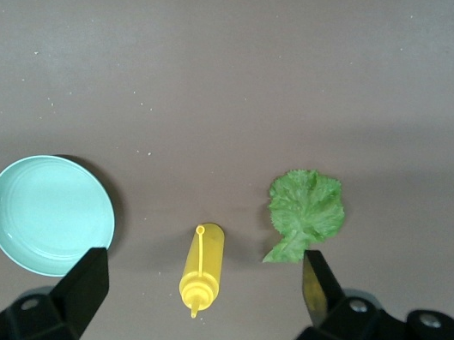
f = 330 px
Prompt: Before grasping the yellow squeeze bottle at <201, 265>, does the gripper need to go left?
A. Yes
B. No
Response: A

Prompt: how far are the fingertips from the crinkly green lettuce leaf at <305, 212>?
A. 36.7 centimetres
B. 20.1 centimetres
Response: A

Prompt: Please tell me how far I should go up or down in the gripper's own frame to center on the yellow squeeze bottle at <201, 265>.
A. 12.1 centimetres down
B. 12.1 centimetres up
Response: A

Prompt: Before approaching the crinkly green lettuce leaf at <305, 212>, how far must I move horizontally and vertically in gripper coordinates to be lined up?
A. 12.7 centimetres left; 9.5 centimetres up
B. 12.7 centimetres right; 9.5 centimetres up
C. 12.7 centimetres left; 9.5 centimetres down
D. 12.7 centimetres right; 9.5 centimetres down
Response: D

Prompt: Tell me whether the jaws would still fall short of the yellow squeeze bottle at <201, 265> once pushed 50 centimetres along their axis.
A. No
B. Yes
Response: A

